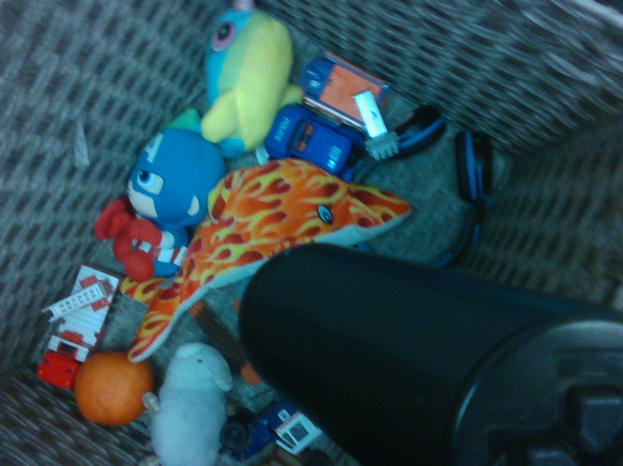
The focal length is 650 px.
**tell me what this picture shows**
a view down into a woven basket holding plush toys, toy vehicles and a round orange thing, with a big black rounded part sticking in from the lower right.

**If I'm looking through this camera, how far away is the orange ball near [112, 387]?**
64.0 centimeters

**Under 100 centimeters from the camera, the spot at [567, 212]? Reply YES or NO.**
YES

**Work out how far the flame-patterned plush near [273, 221] is from the camera's viewpoint.**
60.4 centimeters

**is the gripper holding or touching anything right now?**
it doesn't look like it's holding anything, though it's hard to tell if the black part in front is touching something.

